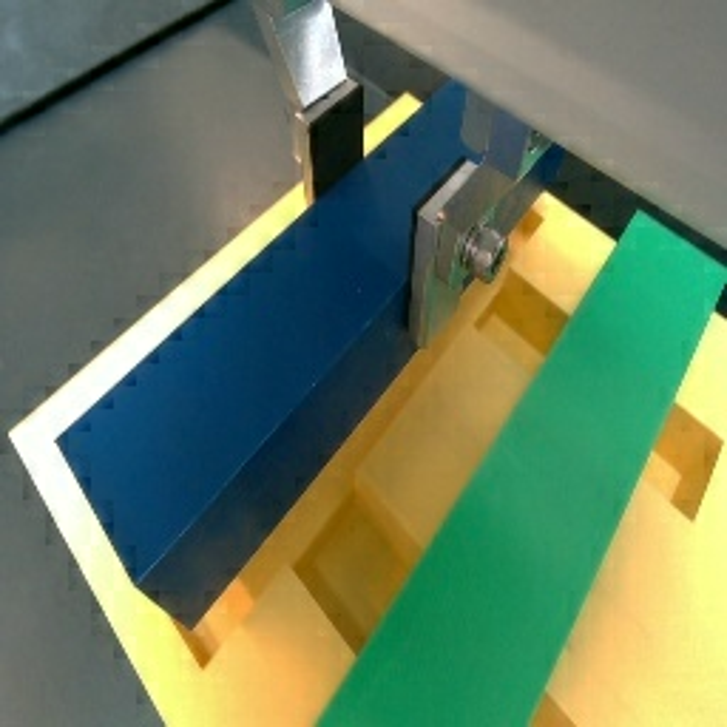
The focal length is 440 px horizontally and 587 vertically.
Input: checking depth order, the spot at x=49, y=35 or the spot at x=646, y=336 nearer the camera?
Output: The spot at x=646, y=336.
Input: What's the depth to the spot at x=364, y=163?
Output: Roughly 14.3 centimetres.
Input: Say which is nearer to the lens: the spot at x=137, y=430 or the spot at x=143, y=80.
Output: The spot at x=137, y=430.
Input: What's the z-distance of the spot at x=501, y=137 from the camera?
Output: Roughly 10.1 centimetres.
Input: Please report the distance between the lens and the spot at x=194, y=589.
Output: Roughly 10.7 centimetres.
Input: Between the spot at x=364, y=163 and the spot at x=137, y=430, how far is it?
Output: Roughly 9.0 centimetres.
